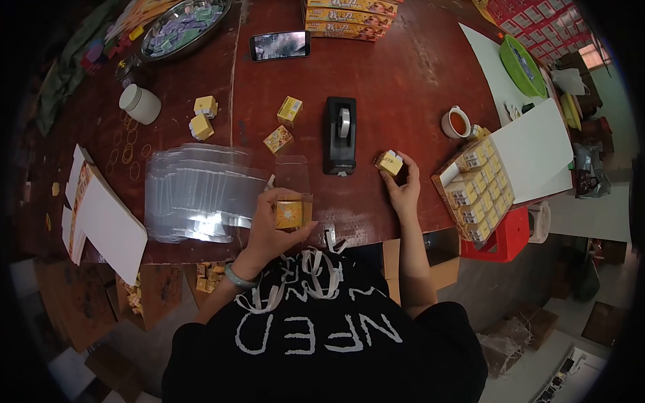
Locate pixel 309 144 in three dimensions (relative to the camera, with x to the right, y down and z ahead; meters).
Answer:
(-0.027, -0.121, 0.436)

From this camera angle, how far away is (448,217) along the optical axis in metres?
0.47

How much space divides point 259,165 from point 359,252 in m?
0.29

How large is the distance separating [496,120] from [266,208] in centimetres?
76.6

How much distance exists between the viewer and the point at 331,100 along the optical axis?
377 millimetres

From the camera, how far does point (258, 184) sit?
1.380ft

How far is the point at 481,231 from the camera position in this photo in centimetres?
39.4

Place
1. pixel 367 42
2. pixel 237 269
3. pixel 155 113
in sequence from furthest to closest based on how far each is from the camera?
1. pixel 367 42
2. pixel 155 113
3. pixel 237 269

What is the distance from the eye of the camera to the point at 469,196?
38.8 cm

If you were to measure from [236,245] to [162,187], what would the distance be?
0.22 metres

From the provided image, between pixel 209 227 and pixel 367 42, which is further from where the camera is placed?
pixel 367 42

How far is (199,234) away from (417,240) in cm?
45.7

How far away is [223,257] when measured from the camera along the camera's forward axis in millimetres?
414

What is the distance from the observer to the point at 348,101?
0.38 metres

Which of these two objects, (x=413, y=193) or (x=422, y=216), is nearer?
(x=413, y=193)

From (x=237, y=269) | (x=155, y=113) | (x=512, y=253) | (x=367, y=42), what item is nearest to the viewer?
(x=237, y=269)

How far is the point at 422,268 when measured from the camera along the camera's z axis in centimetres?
38.2

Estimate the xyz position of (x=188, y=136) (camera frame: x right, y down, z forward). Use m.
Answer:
(-0.309, -0.151, 0.396)

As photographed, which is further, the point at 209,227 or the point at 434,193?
the point at 434,193

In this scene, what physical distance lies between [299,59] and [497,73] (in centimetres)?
77.3

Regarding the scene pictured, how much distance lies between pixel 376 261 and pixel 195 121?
0.53 metres

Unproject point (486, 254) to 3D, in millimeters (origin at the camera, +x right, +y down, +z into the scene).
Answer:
(859, 275, 821)

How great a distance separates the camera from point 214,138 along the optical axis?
40.5cm
